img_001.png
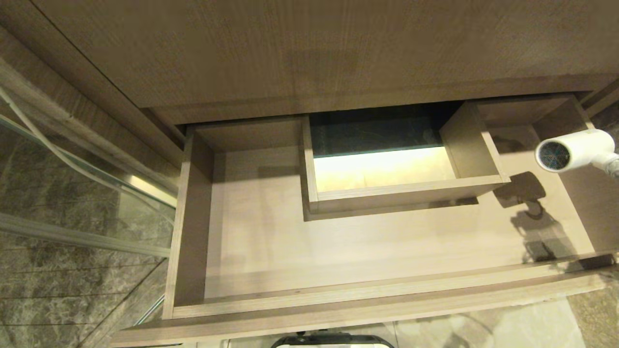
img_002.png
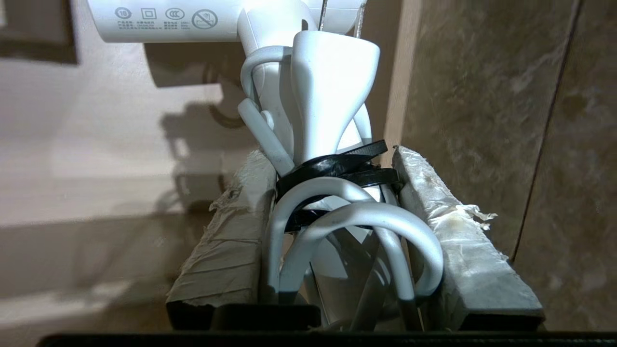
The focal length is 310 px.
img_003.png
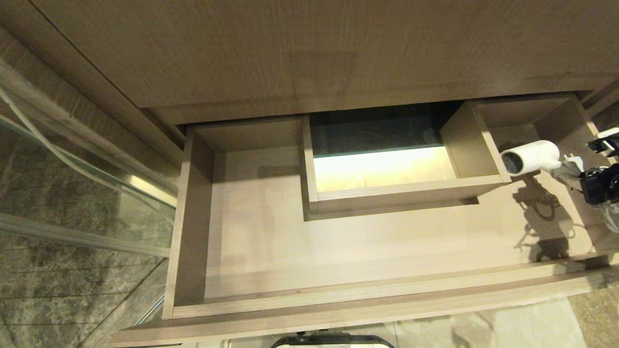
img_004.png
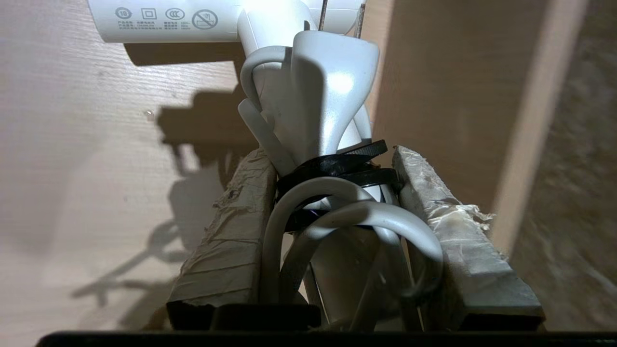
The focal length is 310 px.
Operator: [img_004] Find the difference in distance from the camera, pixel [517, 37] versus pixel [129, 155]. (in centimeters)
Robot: about 3.9 cm
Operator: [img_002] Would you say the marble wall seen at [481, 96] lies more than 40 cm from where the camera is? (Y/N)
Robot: N
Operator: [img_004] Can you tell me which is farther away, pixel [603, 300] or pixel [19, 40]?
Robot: pixel [603, 300]
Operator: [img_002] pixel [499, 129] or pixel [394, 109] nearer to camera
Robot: pixel [499, 129]
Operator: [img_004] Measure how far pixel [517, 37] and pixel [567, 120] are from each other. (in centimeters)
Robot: about 6.8 cm
